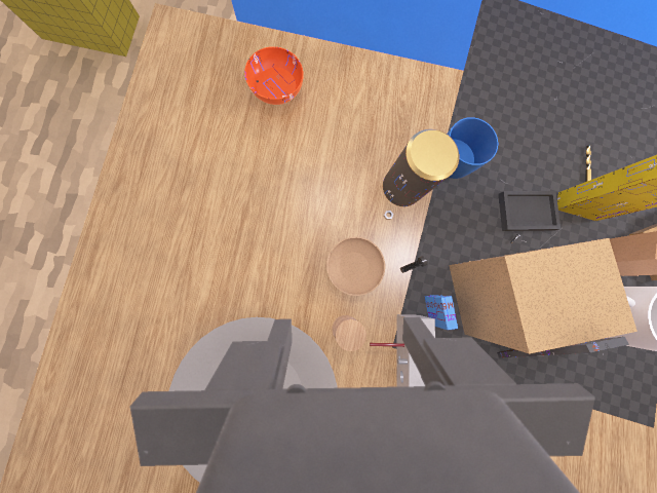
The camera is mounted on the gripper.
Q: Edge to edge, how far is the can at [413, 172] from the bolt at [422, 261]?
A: 8.1 cm
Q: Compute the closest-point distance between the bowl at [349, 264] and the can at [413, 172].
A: 7.6 cm
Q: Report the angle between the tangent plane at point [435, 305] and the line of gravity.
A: 0°
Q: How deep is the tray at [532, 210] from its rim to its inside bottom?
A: 0.8 cm
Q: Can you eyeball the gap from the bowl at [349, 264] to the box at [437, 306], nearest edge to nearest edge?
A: 7.5 cm
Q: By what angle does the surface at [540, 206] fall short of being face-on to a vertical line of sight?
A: 0°
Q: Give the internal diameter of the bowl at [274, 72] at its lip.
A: 8.6 cm
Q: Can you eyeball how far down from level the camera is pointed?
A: 81°
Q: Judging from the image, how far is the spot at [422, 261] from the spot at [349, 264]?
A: 11.0 cm
